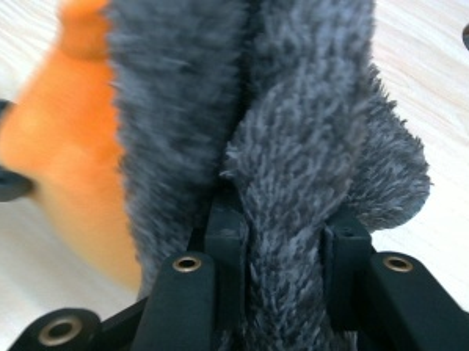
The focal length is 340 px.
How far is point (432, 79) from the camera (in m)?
0.26
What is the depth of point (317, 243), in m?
0.08
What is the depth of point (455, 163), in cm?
22.6
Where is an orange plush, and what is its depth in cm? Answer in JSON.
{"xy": [54, 133], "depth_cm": 11.6}
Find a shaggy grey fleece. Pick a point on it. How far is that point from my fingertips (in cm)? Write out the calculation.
Where the fingertips would meet: pixel (271, 207), depth: about 11.2 cm
Shaggy grey fleece: pixel (215, 58), depth: about 7.2 cm
Forward = object depth - fingertip depth = 7.2 - 11.2 = -4.0 cm
Right of the fingertips: about -1.5 cm
Down from the fingertips: about -3.4 cm
Straight-line distance = sqrt(forward^2 + right^2 + down^2) = sqrt((-4.0)^2 + (-1.5)^2 + (-3.4)^2) = 5.5 cm
